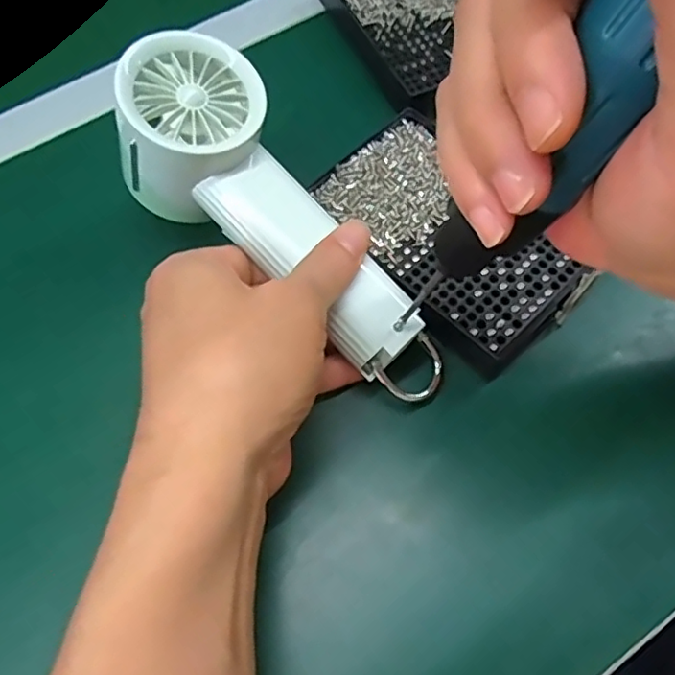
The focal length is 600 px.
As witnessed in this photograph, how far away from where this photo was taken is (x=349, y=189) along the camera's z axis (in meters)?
0.318

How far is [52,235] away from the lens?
1.225 ft

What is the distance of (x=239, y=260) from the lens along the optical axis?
0.270 meters

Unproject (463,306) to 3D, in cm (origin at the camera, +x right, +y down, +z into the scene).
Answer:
(6.2, -1.5, 29.4)

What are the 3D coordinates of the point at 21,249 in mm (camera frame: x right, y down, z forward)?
(-190, -53, 363)

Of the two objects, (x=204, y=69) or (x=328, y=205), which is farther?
(x=328, y=205)

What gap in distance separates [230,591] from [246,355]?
0.249 feet

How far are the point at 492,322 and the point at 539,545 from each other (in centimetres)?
10.2

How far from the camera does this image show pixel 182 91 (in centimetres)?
25.8

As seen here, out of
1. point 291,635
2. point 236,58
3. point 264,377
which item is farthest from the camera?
point 236,58

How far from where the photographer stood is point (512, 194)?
15.4 cm

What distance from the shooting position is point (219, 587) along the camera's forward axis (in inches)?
7.44

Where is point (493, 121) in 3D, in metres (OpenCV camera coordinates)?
(0.039, -0.054, 0.149)

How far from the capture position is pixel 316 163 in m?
0.489

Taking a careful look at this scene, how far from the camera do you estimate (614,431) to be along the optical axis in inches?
10.77

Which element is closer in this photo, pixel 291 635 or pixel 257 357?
pixel 257 357

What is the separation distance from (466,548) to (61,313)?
0.867 ft

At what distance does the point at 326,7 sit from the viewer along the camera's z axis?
16.32 inches

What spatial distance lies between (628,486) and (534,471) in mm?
40

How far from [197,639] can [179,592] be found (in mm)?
16

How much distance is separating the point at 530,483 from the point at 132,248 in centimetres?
28.0

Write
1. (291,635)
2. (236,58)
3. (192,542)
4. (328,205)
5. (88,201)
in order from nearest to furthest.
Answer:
(192,542) < (291,635) < (236,58) < (328,205) < (88,201)
